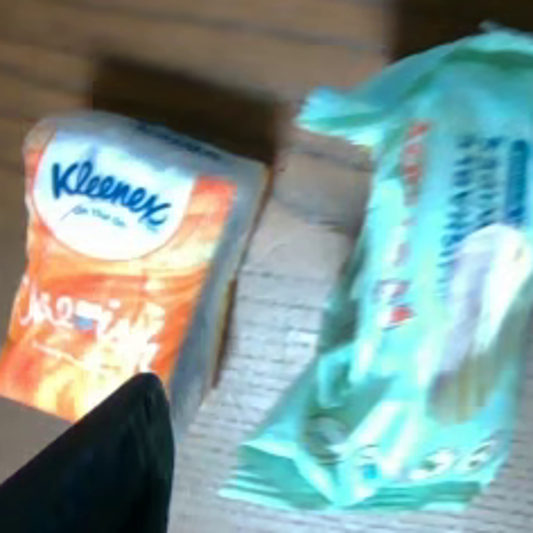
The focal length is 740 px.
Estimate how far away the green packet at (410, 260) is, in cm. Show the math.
True size ≈ 10.5 cm
Edges: (325, 508), (492, 26)
Apparent size = √((492 − 325)² + (508 − 26)²) = 510 px
Distance from the camera = focal length × true size / apparent size = 740 × 10.5 / 510 = 15.2 cm
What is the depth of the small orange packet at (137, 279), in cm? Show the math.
True size ≈ 4.9 cm
Edges: (28, 251), (229, 303)
Apparent size = √((229 − 28)² + (303 − 251)²) = 208 px
Distance from the camera = focal length × true size / apparent size = 740 × 4.9 / 208 = 17.4 cm
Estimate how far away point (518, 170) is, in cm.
14.2
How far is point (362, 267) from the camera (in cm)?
14.8
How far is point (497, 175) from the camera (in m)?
0.140
